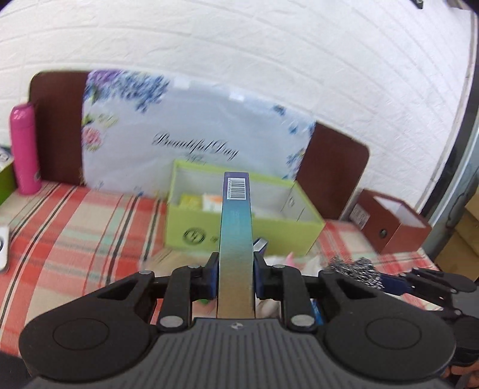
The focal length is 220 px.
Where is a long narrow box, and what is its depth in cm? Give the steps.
Location: (236, 227)
Edges: (218, 245), (252, 245)
Size in the image = 252 − 218 = 34 px
True size ≈ 2.1 cm
Depth = focal length × true size ÷ size in the image = 220 × 2.1 ÷ 34 = 13.6 cm
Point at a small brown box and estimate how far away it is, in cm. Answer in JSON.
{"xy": [395, 224], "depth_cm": 47.4}
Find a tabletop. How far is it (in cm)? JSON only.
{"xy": [75, 233], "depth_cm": 30.4}
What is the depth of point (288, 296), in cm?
7.6
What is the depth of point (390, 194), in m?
0.665
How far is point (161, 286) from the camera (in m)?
0.088
